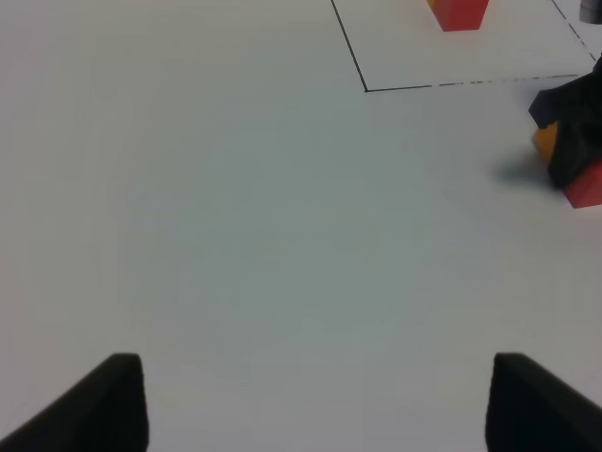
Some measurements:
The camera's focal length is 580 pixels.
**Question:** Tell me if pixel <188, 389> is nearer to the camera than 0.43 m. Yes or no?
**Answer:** Yes.

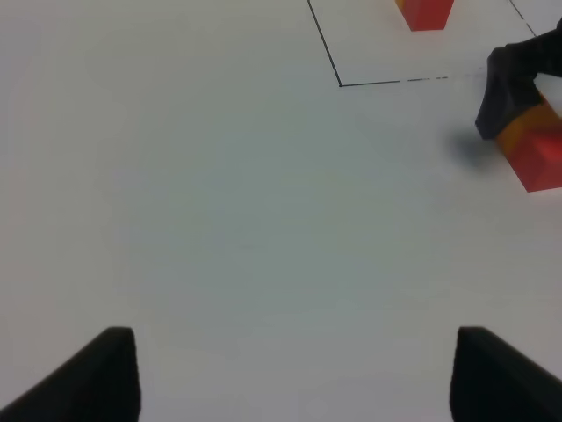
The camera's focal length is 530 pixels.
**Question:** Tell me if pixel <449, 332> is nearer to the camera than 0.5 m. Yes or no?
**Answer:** Yes.

